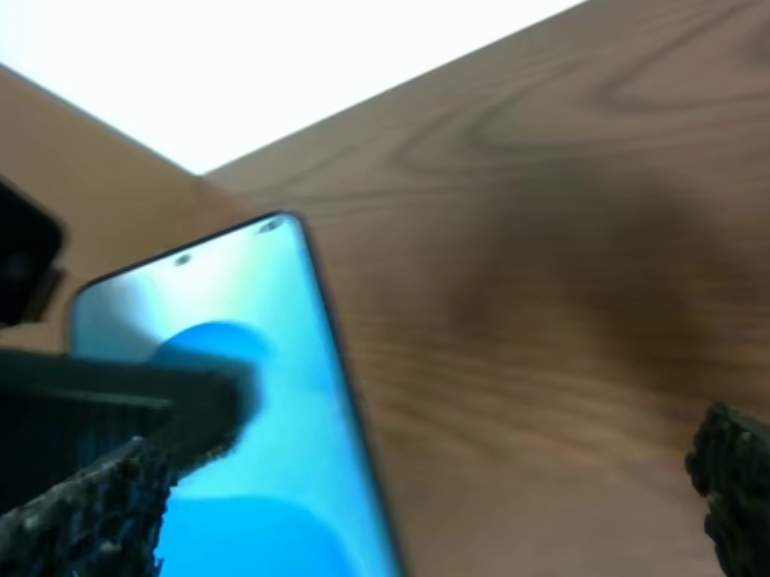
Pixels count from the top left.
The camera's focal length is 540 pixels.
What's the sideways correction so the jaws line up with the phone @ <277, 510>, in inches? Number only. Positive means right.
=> -1.2
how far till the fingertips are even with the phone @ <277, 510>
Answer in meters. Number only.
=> 0.015
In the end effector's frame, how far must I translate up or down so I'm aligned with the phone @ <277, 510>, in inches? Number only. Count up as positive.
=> -1.0
